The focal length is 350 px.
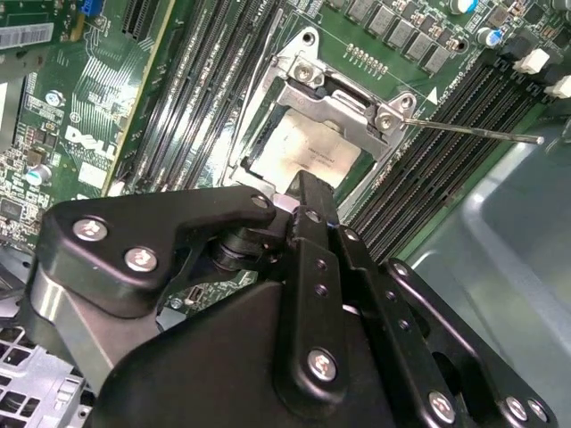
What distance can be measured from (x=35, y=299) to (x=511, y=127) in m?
0.21

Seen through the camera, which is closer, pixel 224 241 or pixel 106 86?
pixel 224 241

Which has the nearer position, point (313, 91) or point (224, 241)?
point (224, 241)

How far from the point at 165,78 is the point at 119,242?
116 millimetres

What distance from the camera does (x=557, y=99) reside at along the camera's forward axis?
6.81 inches

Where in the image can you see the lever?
(473,130)

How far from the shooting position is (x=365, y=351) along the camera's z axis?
0.08 m

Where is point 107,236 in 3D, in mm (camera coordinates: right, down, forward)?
(-36, 5, 73)

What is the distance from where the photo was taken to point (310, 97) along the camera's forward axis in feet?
0.52

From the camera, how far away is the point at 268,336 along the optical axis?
0.07 meters

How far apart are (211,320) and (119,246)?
0.079ft

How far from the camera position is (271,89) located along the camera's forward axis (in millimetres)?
168

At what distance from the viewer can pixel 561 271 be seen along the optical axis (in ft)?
0.46

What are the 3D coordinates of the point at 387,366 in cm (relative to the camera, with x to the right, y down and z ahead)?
(2.3, 3.4, 7.8)

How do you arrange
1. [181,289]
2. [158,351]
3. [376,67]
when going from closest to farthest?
[158,351] < [181,289] < [376,67]

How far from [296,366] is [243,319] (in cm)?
1.8

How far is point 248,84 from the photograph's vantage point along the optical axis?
6.60 inches

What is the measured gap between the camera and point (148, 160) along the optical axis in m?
0.18
